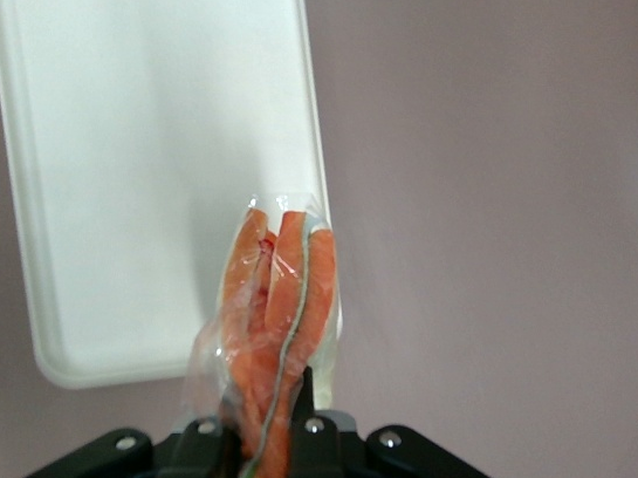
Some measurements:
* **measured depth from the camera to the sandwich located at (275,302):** 15.3 cm
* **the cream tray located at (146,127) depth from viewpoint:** 37.9 cm
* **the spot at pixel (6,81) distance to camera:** 37.0 cm
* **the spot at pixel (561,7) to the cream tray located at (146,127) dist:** 37.7 cm
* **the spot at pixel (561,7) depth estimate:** 39.9 cm
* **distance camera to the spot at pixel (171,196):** 38.2 cm
